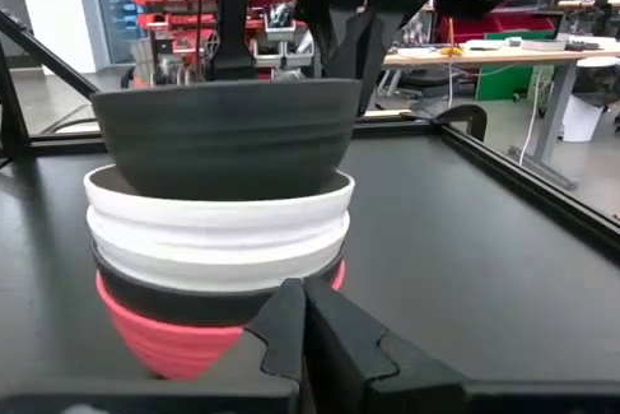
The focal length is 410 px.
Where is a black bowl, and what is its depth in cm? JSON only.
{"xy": [220, 140], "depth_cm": 16.0}
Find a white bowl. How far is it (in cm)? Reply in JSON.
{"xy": [195, 268], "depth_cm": 17.3}
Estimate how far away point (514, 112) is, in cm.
334.5
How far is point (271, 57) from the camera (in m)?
2.08
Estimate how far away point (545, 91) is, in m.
2.77
